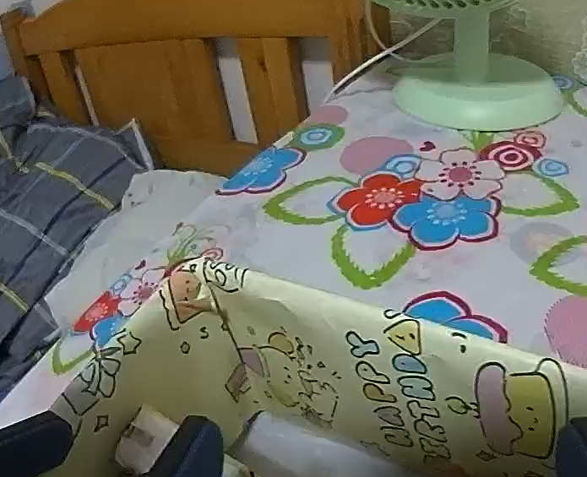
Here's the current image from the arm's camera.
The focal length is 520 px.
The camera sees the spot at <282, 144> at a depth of 469 millimetres.
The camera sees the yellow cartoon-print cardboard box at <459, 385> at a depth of 149 millimetres.
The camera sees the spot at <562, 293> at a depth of 274 millimetres.
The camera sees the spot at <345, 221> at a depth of 362 millimetres.
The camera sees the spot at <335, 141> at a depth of 455 millimetres.
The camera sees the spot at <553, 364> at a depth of 130 millimetres.
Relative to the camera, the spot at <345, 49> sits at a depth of 624 millimetres.
